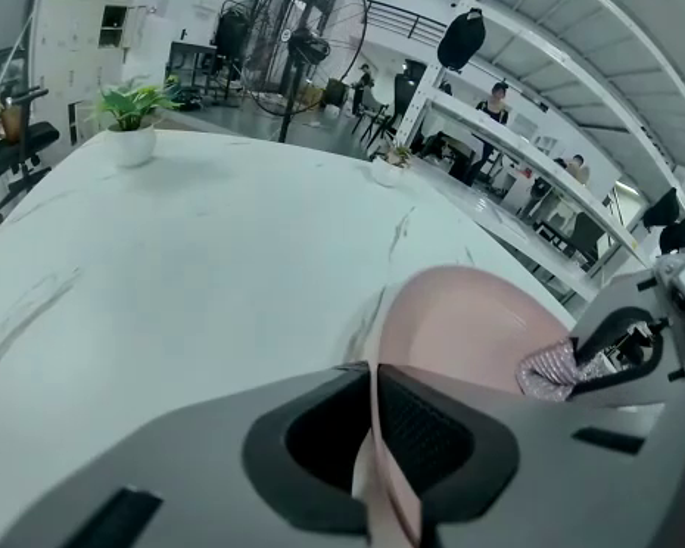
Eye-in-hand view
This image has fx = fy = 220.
Query: how far away is the spot at column 224, row 208 from the camera in this shot
Report lengths in millimetres. Tell me briefly.
Result: Roughly 193 millimeters.
Query: Tell me whether the spot at column 273, row 369 is closer to the camera than the spot at column 283, row 287. True or false?
Result: True.
Query: Could you estimate how far the spot at column 517, row 383 is from the camera? Report lengths in millimetres. Tell me briefly.
Result: Its depth is about 138 millimeters.
Query: Estimate how far from the lens the spot at column 254, row 69 is. Report lengths in millimetres. Tell me briefly.
Result: 2622 millimeters, roughly.
Query: Quick one: the spot at column 548, row 374 or the spot at column 339, row 108, which is farther out from the camera? Tell me briefly.
Result: I think the spot at column 339, row 108.
